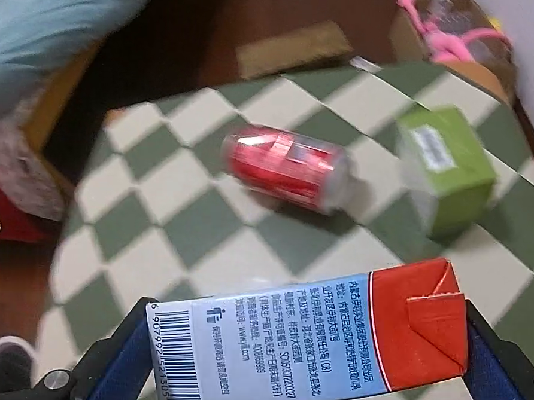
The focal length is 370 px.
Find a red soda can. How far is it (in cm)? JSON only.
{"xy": [302, 170], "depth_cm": 30.9}
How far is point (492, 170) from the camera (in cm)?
26.1
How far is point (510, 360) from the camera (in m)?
0.08
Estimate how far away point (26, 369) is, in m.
0.56
